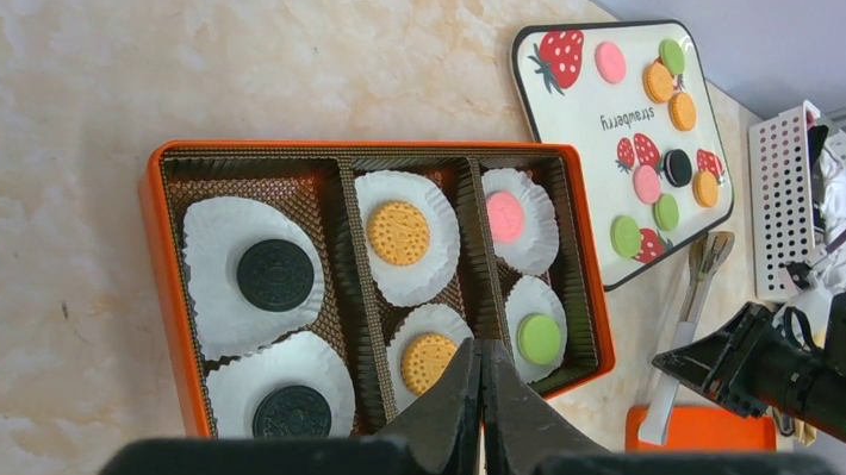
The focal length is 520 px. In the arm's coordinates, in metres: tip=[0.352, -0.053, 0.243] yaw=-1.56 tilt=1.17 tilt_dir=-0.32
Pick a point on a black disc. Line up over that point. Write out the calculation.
Black disc: at (274, 264)
Going straight down, the gripper lands at: (269, 366)
Gap right in the image ~ -0.003 m
Gap up in the image ~ 0.063 m
Image right, in the arm's axes = (cos(yaw), sin(yaw)) = (cos(-1.56), sin(-1.56)) = (0.011, -1.000)
Image up, in the arm's axes = (-sin(yaw), cos(yaw)) = (1.000, 0.011)
Move = gap right * image right + gap up * image up = -0.003 * (0.011, -1.000) + 0.063 * (1.000, 0.011) = (0.063, 0.004) m
Target = tip + move = (0.352, -0.053) + (0.063, 0.004) = (0.415, -0.049) m
Length of the move = sqrt(0.063**2 + 0.004**2) = 0.063 m
Lined up already (within 0.02 m)? 0.063 >= 0.02, so no
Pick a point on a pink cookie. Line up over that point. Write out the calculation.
Pink cookie: at (505, 217)
Going straight down, the gripper lands at: (269, 366)
Gap right in the image ~ 0.185 m
Gap up in the image ~ 0.131 m
Image right, in the arm's axes = (cos(yaw), sin(yaw)) = (cos(-1.56), sin(-1.56)) = (0.011, -1.000)
Image up, in the arm's axes = (-sin(yaw), cos(yaw)) = (1.000, 0.011)
Move = gap right * image right + gap up * image up = 0.185 * (0.011, -1.000) + 0.131 * (1.000, 0.011) = (0.133, -0.184) m
Target = tip + move = (0.352, -0.053) + (0.133, -0.184) = (0.485, -0.237) m
Length of the move = sqrt(0.133**2 + (-0.184)**2) = 0.227 m
Lined up already (within 0.02 m)? 0.227 >= 0.02, so no
